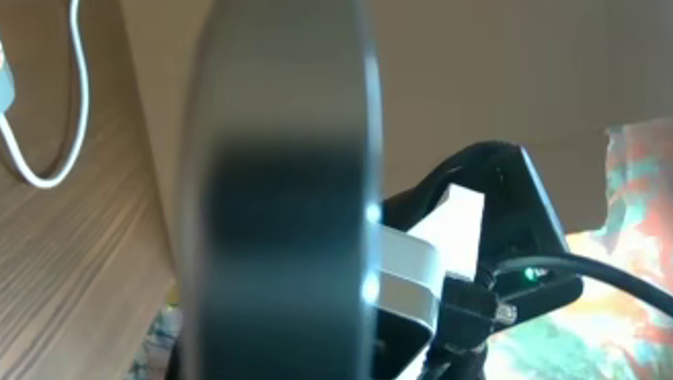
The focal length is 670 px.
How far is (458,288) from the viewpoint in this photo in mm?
165

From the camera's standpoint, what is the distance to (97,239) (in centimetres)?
75.1

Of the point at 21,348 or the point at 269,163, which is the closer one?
the point at 269,163

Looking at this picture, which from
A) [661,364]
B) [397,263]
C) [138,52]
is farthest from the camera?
[661,364]

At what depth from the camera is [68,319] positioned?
2.180 feet

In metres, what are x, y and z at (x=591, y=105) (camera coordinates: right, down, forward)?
(0.347, -0.116, 0.920)

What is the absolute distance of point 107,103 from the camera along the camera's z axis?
0.810 metres

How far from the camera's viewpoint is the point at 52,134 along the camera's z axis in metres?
0.661

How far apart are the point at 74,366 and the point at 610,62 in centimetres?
75.4

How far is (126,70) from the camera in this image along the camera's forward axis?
886mm

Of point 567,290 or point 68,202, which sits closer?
point 567,290

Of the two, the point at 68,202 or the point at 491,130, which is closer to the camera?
the point at 68,202

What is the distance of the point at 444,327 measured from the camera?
16.5 cm

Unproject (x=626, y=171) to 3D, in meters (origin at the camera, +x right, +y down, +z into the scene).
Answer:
(1.095, -0.074, 2.578)

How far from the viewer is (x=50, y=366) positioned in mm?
621

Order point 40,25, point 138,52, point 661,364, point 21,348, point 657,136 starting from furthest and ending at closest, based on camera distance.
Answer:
point 661,364 → point 657,136 → point 138,52 → point 40,25 → point 21,348

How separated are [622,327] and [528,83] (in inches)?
83.74

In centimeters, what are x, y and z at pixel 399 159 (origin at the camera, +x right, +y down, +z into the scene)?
(8.7, -4.5, 94.7)

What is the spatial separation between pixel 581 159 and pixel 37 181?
711 mm

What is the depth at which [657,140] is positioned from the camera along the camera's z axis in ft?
8.314

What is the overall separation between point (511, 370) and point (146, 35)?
7.660 ft

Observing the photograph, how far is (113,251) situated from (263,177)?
793 mm
